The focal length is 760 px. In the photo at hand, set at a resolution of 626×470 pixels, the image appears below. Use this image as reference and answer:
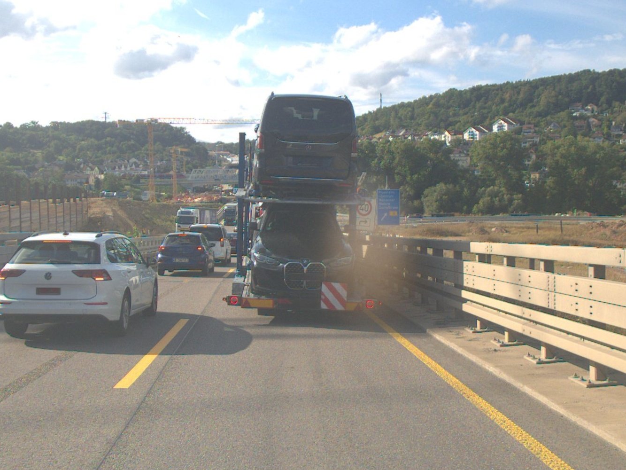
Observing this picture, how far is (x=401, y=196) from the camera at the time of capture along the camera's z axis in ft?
218

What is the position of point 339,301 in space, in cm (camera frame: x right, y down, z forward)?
(43, 104, 1244)

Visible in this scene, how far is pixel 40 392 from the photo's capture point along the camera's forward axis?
7.10 metres

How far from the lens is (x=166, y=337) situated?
35.9ft

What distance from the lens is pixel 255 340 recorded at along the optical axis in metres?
10.9

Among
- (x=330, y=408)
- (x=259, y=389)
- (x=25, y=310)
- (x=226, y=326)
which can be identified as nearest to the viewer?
(x=330, y=408)

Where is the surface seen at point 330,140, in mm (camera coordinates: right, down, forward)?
(297, -1548, 13001)

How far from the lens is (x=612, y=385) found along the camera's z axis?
7459mm

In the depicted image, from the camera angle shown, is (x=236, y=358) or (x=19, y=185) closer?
(x=236, y=358)

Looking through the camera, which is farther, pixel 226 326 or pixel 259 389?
pixel 226 326

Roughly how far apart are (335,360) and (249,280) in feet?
19.2

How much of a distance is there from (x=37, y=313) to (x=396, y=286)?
11268 mm

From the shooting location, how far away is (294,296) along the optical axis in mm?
14043

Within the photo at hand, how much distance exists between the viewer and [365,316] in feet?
44.4

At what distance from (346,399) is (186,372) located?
212 cm

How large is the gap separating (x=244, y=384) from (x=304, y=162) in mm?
5969

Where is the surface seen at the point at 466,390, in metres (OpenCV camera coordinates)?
(1.52, 1.47, 7.62)

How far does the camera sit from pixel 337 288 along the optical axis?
40.6 feet

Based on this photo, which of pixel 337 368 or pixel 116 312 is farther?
pixel 116 312

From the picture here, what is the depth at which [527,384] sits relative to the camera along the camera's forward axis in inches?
304

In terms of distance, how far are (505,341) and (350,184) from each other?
13.7 ft

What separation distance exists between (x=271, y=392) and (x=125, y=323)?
13.6ft

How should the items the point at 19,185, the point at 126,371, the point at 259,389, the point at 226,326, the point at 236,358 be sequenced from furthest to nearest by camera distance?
the point at 19,185, the point at 226,326, the point at 236,358, the point at 126,371, the point at 259,389
